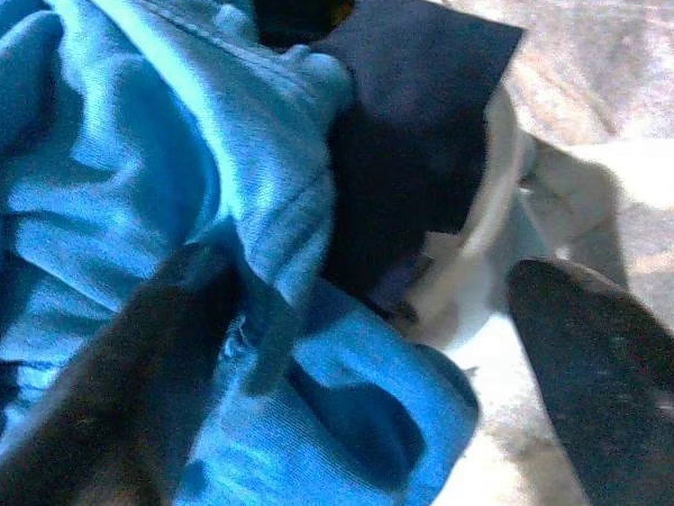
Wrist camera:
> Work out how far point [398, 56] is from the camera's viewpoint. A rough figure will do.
around 14 centimetres
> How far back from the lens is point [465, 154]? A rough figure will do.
around 14 centimetres
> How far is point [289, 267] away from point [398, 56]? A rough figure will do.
around 9 centimetres
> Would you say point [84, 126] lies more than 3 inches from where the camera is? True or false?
true
